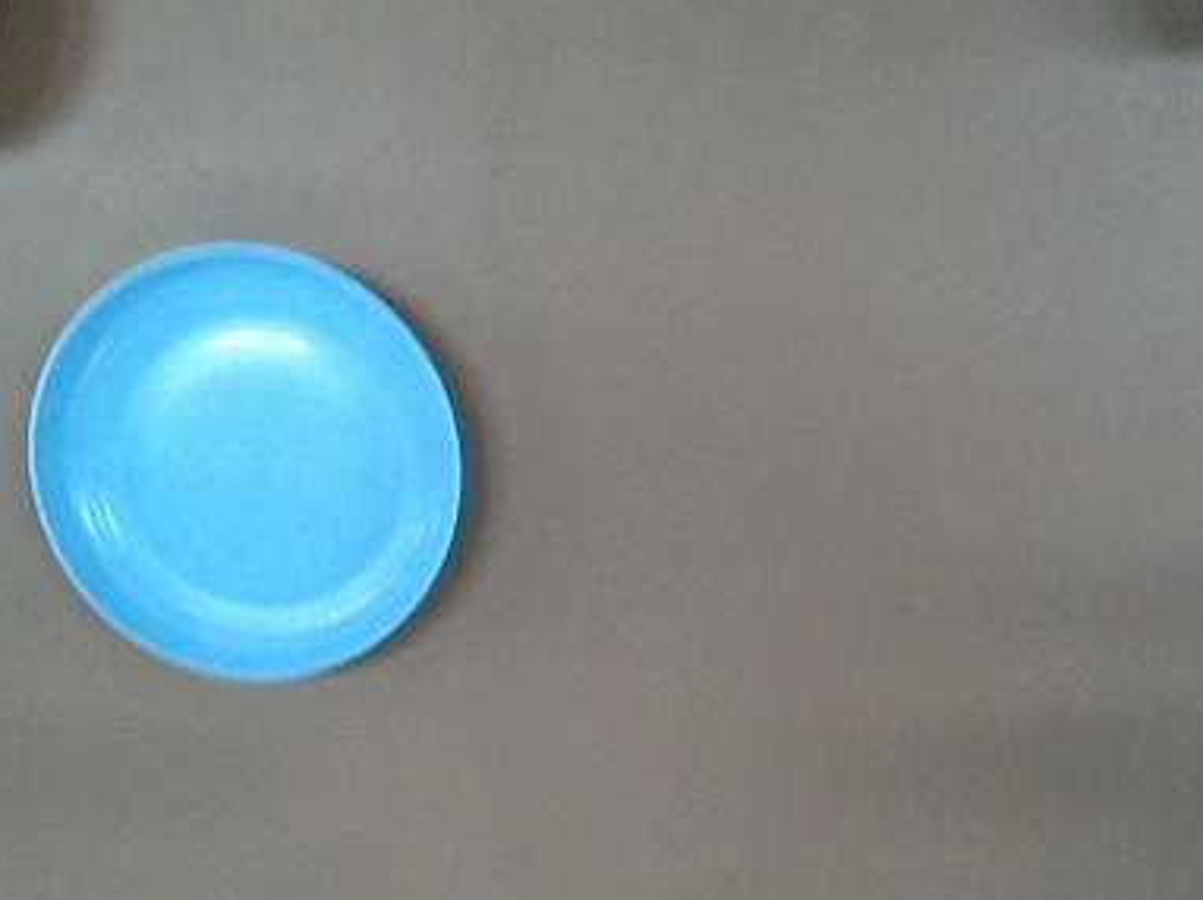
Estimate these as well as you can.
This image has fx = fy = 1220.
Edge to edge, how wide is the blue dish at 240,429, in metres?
0.198
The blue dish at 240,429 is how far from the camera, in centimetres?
56.7
